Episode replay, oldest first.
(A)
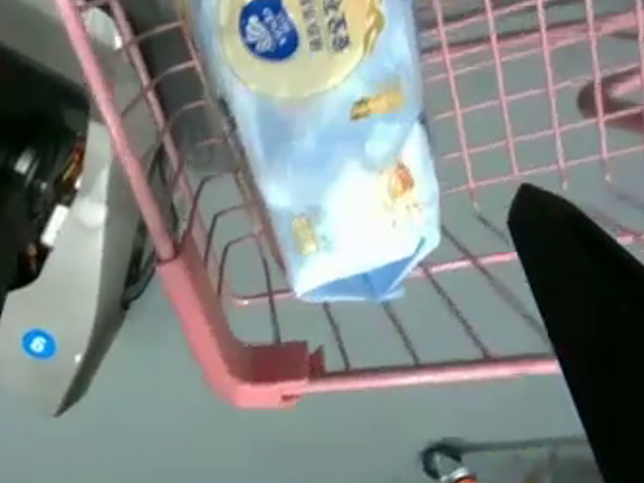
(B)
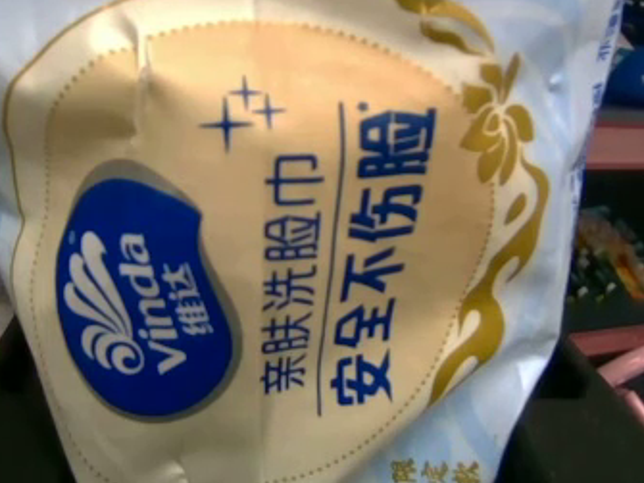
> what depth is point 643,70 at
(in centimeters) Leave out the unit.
56
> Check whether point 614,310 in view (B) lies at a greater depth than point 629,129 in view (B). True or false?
True
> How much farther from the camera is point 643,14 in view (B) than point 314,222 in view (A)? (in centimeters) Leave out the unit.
34
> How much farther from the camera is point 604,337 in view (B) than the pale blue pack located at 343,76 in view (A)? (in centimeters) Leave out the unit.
76
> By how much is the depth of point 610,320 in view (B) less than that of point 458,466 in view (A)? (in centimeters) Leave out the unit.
33
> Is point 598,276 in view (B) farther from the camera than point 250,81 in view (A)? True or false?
True
